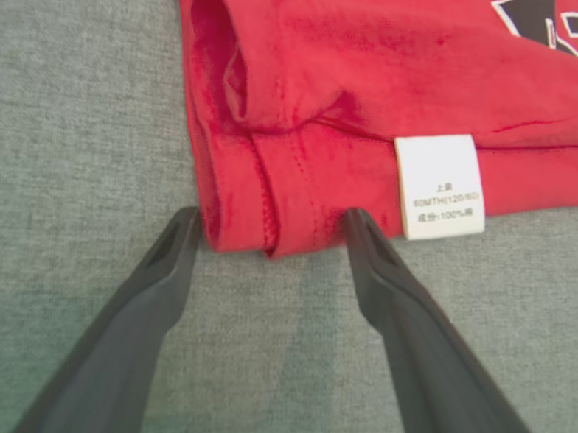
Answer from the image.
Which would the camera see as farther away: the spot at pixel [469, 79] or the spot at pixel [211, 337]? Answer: the spot at pixel [469, 79]
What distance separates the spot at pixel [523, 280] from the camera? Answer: 5.6 in
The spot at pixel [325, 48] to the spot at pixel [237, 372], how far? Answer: 3.9 in
